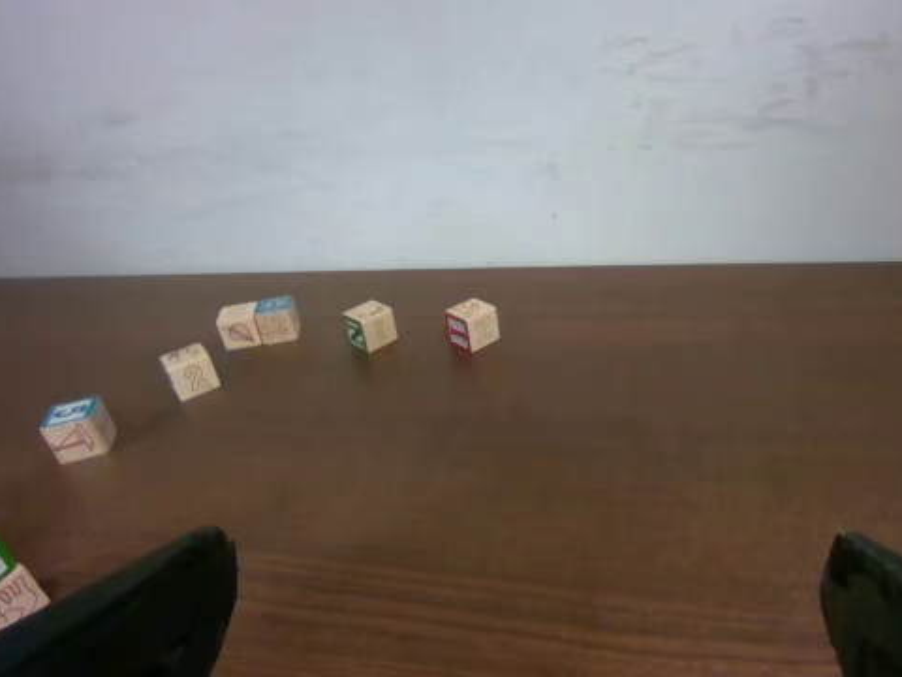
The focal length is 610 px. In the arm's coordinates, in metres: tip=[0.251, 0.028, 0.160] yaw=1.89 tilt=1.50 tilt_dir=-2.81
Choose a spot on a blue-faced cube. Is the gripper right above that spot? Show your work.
Blue-faced cube: at (77, 431)
Spot straight below the gripper: below the image
Error right in the image: about -0.315 m
Error up in the image: about 0.252 m
Image right, in the arm's axes = (cos(yaw), sin(yaw)) = (cos(1.89), sin(1.89)) = (-0.314, 0.949)
Image up, in the arm's axes = (-sin(yaw), cos(yaw)) = (-0.949, -0.314)
Move = error right * image right + error up * image up = -0.315 * (-0.314, 0.949) + 0.252 * (-0.949, -0.314) = (-0.140, -0.378) m
New position = tip + move = (0.251, 0.028) + (-0.140, -0.378) = (0.111, -0.350) m
Distance to move = sqrt((-0.140)^2 + (-0.378)^2) = 0.403 m
Lined up (within 0.02 m)? 0.403 >= 0.02, so no
